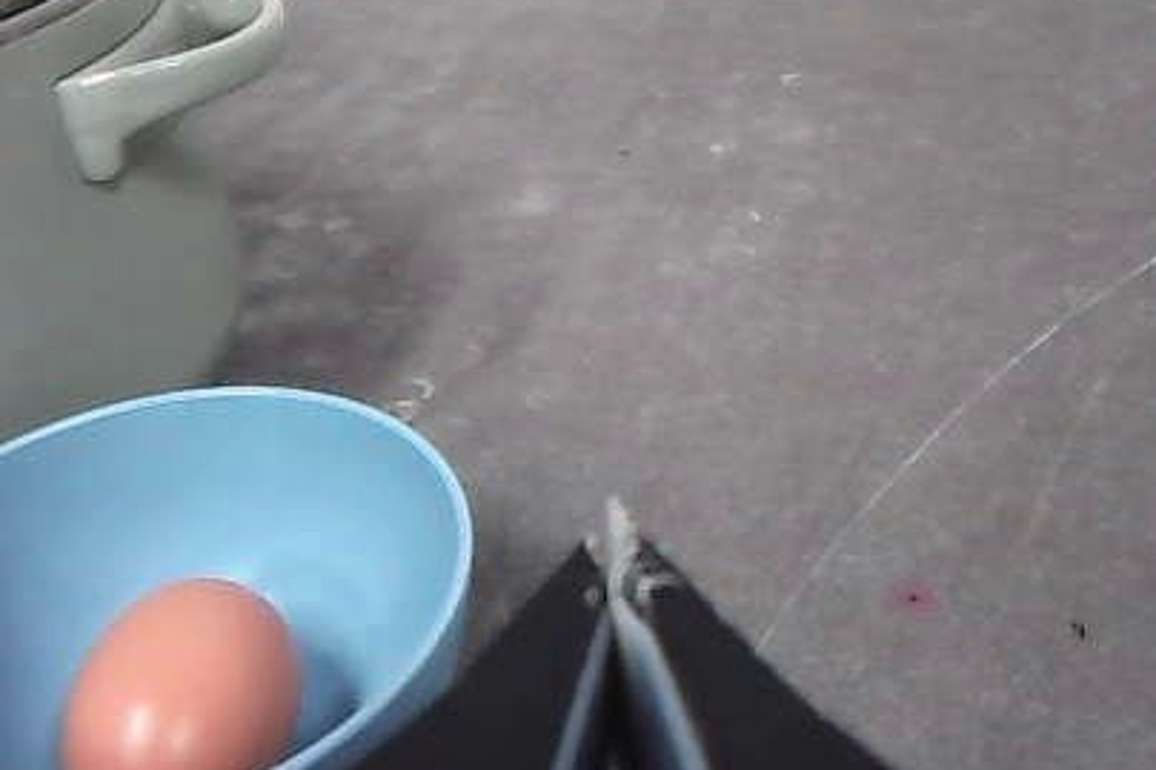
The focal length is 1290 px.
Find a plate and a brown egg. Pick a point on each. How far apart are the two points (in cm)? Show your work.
Plate: at (370, 502), depth: about 28.5 cm
Brown egg: at (187, 697), depth: about 24.1 cm
Gap in the image plane: about 3.9 cm
Depth gap = 28.5 - 24.1 = 4.4 cm
Straight-line distance = sqrt(gap in the image plane^2 + depth gap^2) = sqrt(3.9^2 + 4.4^2) = 5.9 cm
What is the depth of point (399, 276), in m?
0.45
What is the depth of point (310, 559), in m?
0.29
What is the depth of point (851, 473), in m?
0.35
